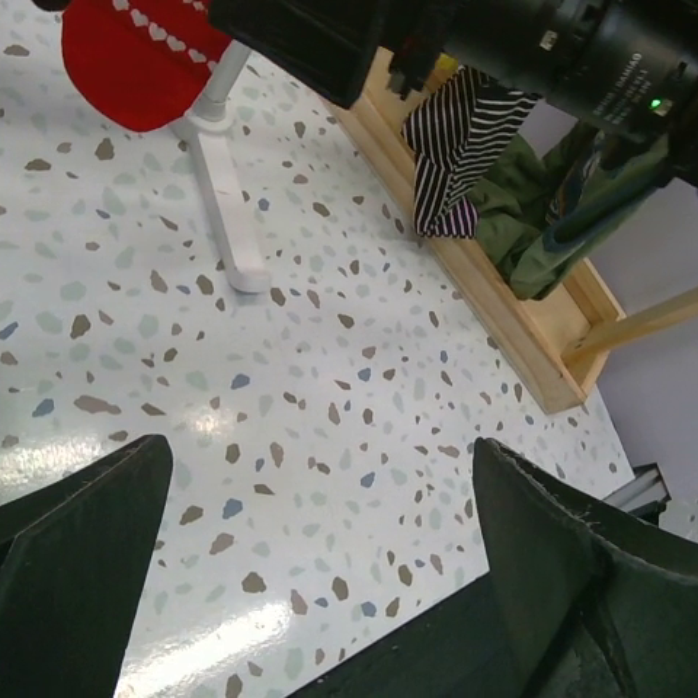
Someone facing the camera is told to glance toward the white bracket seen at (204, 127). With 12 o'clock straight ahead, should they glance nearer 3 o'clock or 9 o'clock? 3 o'clock
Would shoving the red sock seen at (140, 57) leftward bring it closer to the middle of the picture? No
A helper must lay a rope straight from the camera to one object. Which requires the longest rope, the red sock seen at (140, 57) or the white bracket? The white bracket
